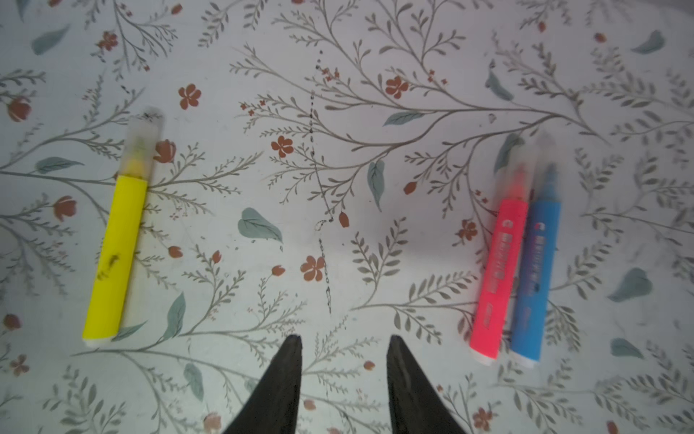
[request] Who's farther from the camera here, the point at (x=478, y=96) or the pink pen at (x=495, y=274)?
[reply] The point at (x=478, y=96)
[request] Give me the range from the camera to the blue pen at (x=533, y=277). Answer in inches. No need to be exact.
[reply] About 6 inches
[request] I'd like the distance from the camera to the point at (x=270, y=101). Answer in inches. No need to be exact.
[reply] About 7 inches
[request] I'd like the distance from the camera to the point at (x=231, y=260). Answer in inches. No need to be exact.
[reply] About 6 inches
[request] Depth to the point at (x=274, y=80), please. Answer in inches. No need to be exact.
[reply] About 7 inches
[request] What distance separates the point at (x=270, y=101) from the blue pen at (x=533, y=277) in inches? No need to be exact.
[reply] About 8 inches
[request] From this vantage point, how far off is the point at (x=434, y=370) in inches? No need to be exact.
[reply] About 6 inches
